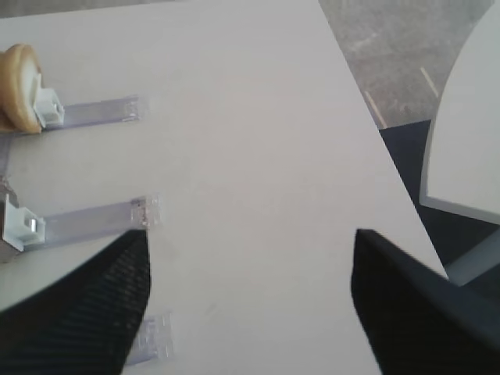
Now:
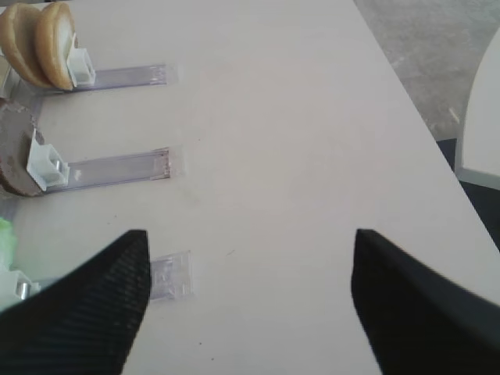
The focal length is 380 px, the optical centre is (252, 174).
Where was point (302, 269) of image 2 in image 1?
[278, 324]
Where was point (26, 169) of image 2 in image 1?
[3, 238]
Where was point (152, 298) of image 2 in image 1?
[138, 360]
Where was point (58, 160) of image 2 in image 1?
[34, 218]
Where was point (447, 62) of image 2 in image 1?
[418, 39]
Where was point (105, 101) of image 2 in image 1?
[76, 141]
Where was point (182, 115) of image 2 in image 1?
[157, 157]
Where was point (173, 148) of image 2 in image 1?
[149, 197]
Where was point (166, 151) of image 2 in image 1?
[143, 201]
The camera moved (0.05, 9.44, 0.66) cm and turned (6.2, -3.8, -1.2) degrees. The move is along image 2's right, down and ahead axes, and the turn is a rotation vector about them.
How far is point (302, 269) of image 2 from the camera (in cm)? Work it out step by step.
In image 1: (278, 324)
Lens distortion: small
Corrected for the turn = (278, 324) rotated by (-6.2, 3.8, 1.2) degrees = (302, 376)
Disparity in y = 376 - 269 = 107 px
Pixels from centre = 376 - 174 = 202 px
Depth = (focal length * move down - pixels from centre * move ahead) / disparity = (380 * 9.44 - 202 * 0.66) / 107 = (3587.2 - 133.32) / 107 = 3453.88 / 107 = 32.3 cm
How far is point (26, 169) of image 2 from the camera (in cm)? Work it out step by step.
In image 1: (3, 238)
Lens distortion: small
Corrected for the turn = (3, 238) rotated by (-6.2, 3.8, 1.2) degrees = (31, 273)
Disparity in y = 273 - 169 = 104 px
Pixels from centre = 273 - 174 = 99 px
Depth = (focal length * move down - pixels from centre * move ahead) / disparity = (380 * 9.44 - 99 * 0.66) / 104 = (3587.2 - 65.34) / 104 = 3521.86 / 104 = 33.9 cm
